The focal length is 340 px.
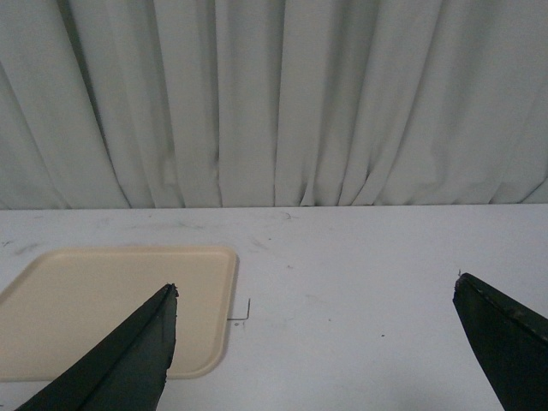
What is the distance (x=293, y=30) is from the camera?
46.3 centimetres

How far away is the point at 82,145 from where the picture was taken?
22.29 inches

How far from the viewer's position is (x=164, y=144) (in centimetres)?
57.2

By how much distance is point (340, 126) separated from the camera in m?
0.564

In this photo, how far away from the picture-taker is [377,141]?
0.569 m

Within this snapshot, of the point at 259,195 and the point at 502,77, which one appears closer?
the point at 502,77

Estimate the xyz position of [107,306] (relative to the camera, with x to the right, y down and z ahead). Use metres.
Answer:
(-0.220, 0.128, 0.446)

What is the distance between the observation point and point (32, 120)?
53.4cm

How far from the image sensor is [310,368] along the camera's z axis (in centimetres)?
36.8

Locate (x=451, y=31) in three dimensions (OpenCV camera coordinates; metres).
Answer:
(0.250, -0.252, 0.477)

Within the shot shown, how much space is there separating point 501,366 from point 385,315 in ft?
1.218

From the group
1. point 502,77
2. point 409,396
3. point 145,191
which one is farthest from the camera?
point 145,191

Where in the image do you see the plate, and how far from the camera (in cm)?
[110, 305], 44.9 cm

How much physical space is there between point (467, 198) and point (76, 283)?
689 millimetres

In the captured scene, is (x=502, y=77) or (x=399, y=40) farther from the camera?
(x=502, y=77)

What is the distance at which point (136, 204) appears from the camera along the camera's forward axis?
65.5 cm

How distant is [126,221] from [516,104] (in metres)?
0.687

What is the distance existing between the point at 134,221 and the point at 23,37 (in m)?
0.317
